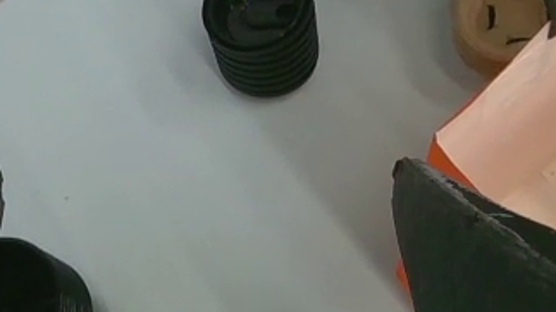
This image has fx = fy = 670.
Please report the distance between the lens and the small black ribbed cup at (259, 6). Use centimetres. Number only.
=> 55.9
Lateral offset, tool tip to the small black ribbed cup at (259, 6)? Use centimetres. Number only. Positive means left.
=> -5.0
